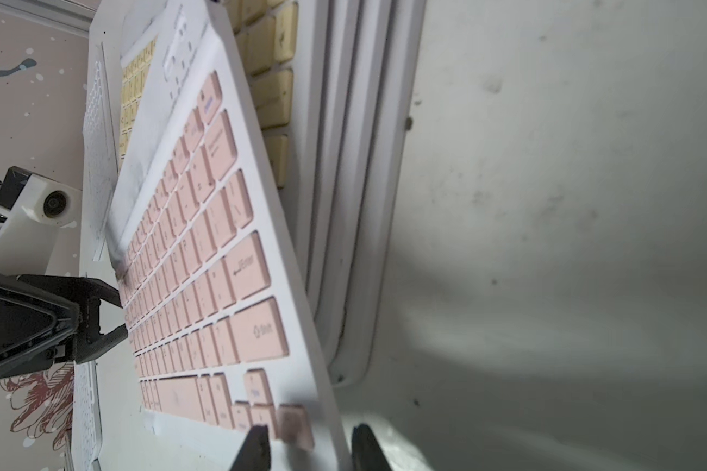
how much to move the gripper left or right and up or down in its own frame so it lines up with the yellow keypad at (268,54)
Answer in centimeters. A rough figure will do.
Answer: It's 1 centimetre left and 8 centimetres up in the gripper's frame.
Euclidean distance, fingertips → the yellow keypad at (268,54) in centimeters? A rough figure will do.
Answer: About 10 centimetres from the yellow keypad at (268,54).
